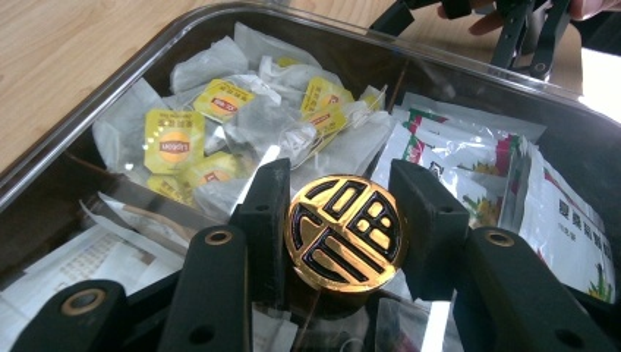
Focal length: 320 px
**Question:** Please tell me the depth of the surface at (230, 167) as seen from the camera. Use centimeters.
**Answer:** 15

**Question:** Please tell me the depth of the round gold knob at (344, 233) as seen from the camera. Use centimeters.
**Answer:** 9

**Question:** Please tell me the depth of the surface at (380, 273) as seen from the camera. Use centimeters.
**Answer:** 8

**Question:** Please tell me the depth of the surface at (482, 269) as seen from the camera. Use centimeters.
**Answer:** 6

**Question:** Please tell me the depth of the surface at (514, 135) as seen from the camera. Use centimeters.
**Answer:** 18

**Question:** Please tell me the depth of the surface at (35, 135) as seen from the camera. Use centimeters.
**Answer:** 20

**Question:** i need the depth for the surface at (315, 263)
Use centimeters.
**Answer:** 8

